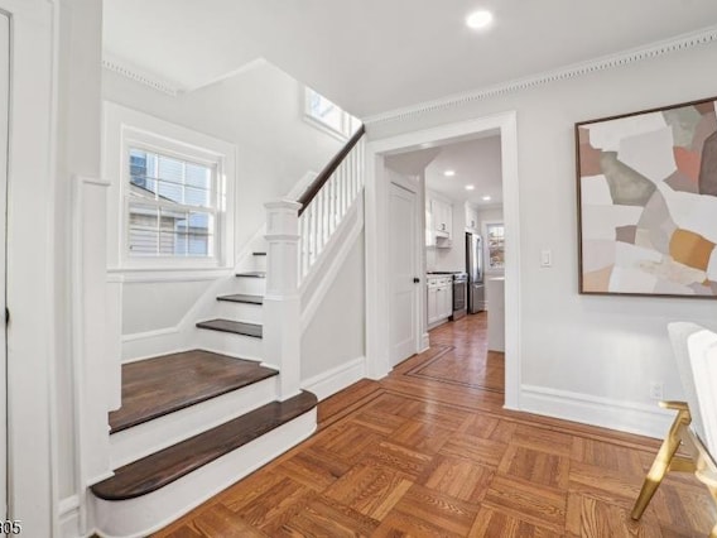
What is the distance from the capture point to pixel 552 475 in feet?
5.86

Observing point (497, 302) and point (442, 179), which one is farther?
point (442, 179)

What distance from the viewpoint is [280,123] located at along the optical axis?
154 inches

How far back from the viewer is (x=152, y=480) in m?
1.42

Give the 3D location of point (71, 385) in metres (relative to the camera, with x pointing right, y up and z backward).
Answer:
(-1.08, -0.44, -1.31)

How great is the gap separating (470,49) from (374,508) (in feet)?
8.67

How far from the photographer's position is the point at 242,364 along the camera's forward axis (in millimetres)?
2427

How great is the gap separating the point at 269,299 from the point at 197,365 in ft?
2.33

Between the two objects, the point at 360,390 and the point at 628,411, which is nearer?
the point at 628,411

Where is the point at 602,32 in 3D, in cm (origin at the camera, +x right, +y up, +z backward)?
(144, 140, -206)

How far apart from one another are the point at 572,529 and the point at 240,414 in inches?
66.7

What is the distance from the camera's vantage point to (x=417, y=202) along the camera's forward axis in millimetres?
4139

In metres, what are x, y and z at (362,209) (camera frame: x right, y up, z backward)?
(0.04, 0.57, -3.32)

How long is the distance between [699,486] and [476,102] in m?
2.70

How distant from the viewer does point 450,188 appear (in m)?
6.68

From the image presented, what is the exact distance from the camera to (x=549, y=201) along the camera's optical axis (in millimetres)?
2499

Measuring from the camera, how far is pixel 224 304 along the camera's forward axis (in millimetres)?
3103

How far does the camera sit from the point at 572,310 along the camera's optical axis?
2.44 meters

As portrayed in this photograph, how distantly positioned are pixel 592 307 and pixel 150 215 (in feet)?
11.1

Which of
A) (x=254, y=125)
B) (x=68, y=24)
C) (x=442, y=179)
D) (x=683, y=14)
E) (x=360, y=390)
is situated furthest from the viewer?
(x=442, y=179)

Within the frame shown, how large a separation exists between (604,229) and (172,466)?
2.79 meters

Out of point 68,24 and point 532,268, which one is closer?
point 68,24

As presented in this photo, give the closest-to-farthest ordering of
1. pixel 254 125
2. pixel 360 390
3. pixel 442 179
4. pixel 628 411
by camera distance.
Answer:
pixel 628 411 < pixel 360 390 < pixel 254 125 < pixel 442 179
